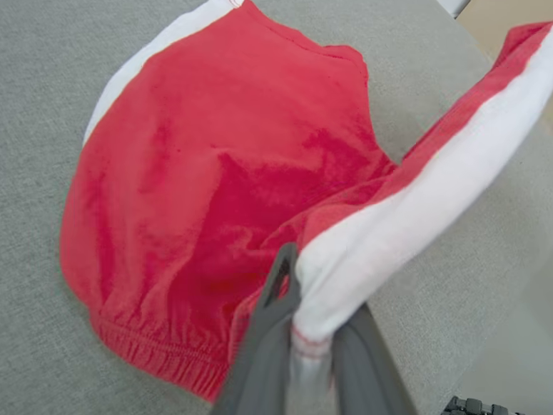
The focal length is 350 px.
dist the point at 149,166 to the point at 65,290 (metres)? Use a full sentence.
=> The distance of the point at 149,166 from the point at 65,290 is about 0.071 m.
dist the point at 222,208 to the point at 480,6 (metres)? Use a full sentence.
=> The distance of the point at 222,208 from the point at 480,6 is about 1.359 m.
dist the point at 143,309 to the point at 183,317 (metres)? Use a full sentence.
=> The distance of the point at 143,309 from the point at 183,317 is about 0.018 m.
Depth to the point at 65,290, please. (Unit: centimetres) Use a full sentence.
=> The camera sees the point at 65,290 at a depth of 16.3 cm.
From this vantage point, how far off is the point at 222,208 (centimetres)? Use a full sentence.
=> The point at 222,208 is at a depth of 19.2 cm.
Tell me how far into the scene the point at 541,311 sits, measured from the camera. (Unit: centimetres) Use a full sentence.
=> The point at 541,311 sits 95.5 cm from the camera.
